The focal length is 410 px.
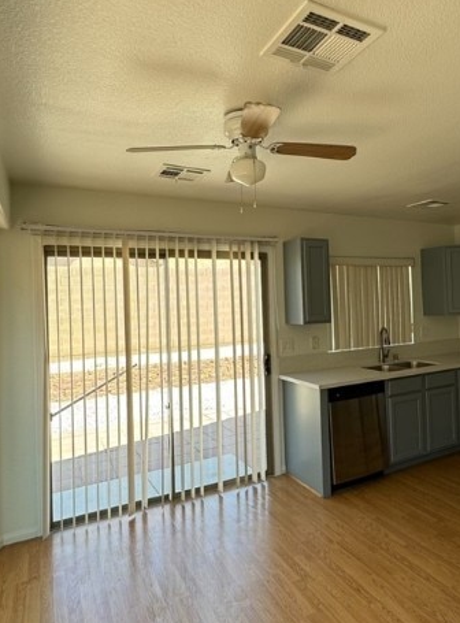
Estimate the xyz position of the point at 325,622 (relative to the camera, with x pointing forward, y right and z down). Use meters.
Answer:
(2.11, 0.50, 1.56)

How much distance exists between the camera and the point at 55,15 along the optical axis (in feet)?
4.24

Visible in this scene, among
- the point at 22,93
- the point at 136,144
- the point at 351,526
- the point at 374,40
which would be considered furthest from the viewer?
the point at 351,526

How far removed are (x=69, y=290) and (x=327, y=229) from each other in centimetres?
254

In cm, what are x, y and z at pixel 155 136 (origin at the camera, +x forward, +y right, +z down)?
(223, -39, -97)

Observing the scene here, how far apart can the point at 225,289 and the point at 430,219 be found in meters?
2.76

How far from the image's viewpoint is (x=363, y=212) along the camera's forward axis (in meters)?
4.19

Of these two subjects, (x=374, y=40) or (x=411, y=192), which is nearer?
(x=374, y=40)

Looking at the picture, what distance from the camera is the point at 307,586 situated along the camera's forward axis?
2375 millimetres

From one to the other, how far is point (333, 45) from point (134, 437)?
2976 mm

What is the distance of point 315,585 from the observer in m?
2.38

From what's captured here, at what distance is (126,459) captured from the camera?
3.35 metres

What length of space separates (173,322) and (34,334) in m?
0.99

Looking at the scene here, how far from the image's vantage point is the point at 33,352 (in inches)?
123

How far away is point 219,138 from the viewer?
2255 mm

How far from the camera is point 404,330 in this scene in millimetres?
4611

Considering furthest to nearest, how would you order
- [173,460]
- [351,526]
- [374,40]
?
[173,460]
[351,526]
[374,40]

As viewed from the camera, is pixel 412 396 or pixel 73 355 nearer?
pixel 73 355

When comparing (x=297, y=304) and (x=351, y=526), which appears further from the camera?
(x=297, y=304)

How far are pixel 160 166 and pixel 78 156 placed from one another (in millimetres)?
486

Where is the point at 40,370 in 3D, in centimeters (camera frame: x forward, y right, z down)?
(312, -133, 40)

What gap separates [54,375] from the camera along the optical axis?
10.4ft

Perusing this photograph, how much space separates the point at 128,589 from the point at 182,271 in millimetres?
2170
